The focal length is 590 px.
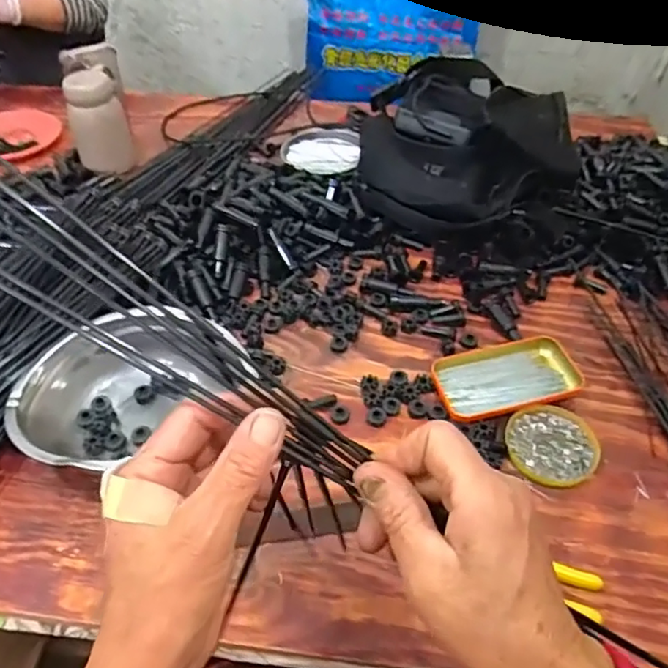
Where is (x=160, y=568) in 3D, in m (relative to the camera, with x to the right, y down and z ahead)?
(-0.072, 0.097, 0.242)

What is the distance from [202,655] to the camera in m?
0.268

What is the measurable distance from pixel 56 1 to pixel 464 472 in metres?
1.424

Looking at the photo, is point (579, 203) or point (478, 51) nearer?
point (579, 203)

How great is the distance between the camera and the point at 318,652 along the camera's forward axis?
1.450ft

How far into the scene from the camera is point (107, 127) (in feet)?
2.929

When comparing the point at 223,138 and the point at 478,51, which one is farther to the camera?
the point at 478,51

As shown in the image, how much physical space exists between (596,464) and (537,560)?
33.1 cm

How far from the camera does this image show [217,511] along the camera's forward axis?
25.0cm

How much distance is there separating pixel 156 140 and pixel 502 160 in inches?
23.65

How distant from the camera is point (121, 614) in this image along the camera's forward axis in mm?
241

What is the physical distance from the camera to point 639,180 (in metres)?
0.811

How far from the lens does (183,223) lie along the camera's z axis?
0.761 m

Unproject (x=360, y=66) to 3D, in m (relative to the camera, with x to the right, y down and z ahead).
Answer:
(0.076, -0.766, 1.673)

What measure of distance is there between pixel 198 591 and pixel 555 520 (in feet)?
1.200

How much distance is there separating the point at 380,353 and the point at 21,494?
1.245 feet

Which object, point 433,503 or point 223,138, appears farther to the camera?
point 223,138

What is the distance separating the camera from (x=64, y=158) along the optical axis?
948mm

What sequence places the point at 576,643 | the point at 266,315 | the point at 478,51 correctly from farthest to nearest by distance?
the point at 478,51
the point at 266,315
the point at 576,643

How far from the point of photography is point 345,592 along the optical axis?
47.4 centimetres

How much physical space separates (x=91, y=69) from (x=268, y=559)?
75.1 cm

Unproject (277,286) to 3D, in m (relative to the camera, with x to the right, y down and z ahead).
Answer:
(-0.070, -0.059, 0.717)

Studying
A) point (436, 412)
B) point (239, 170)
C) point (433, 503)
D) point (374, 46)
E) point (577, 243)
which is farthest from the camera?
point (374, 46)
